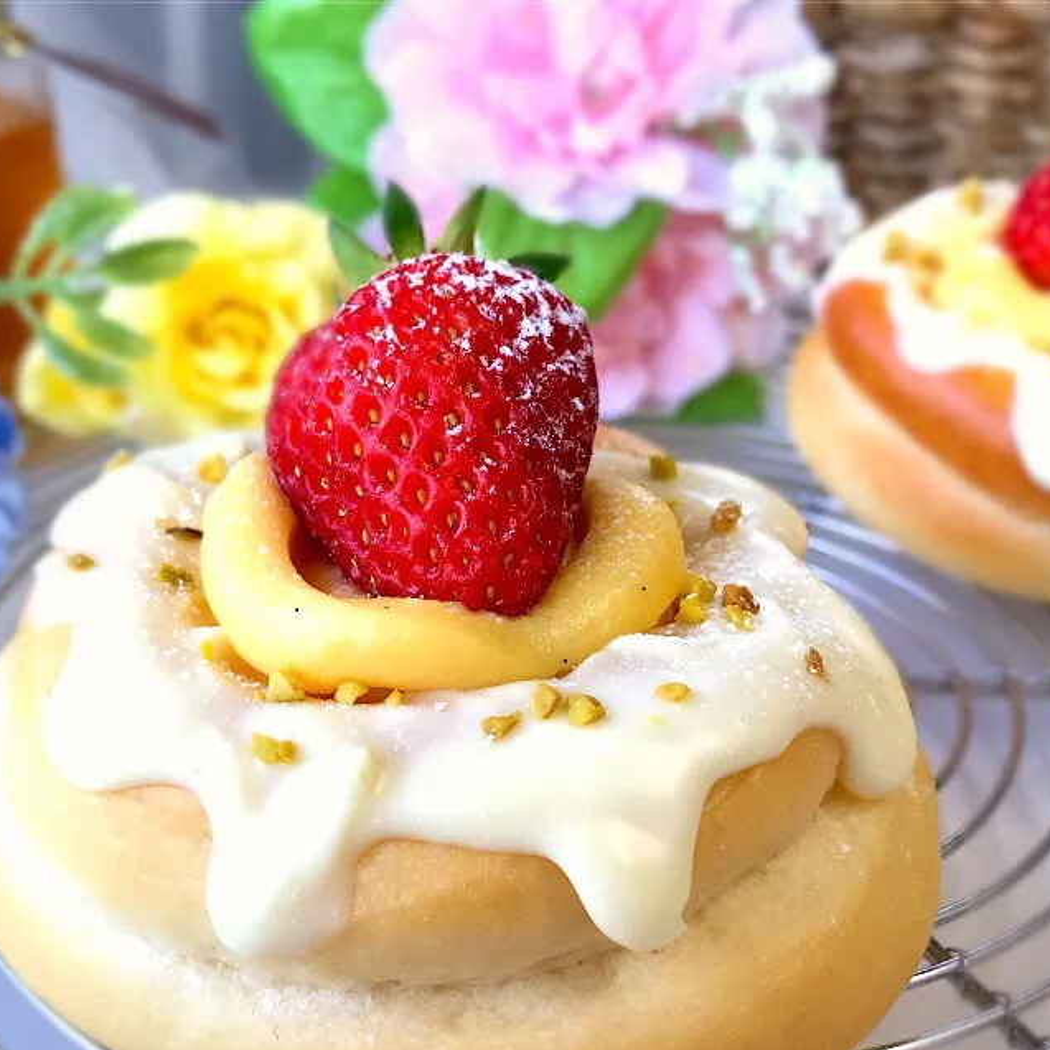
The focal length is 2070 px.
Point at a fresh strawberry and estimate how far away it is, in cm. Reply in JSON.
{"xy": [442, 431], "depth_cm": 20.4}
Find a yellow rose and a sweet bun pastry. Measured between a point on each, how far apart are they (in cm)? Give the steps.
Yellow rose: at (213, 312), depth ≈ 32.5 cm
Sweet bun pastry: at (450, 770), depth ≈ 19.7 cm
Gap in the image plane ≈ 7.4 cm
Depth gap = 32.5 - 19.7 = 12.8 cm
Straight-line distance = √(gap in the image plane² + depth gap²) = √(7.4² + 12.8²) = 14.8 cm
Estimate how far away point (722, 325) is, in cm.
34.1
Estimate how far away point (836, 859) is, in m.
0.21
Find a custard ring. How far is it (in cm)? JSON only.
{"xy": [422, 625], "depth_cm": 20.3}
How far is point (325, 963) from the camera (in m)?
0.20
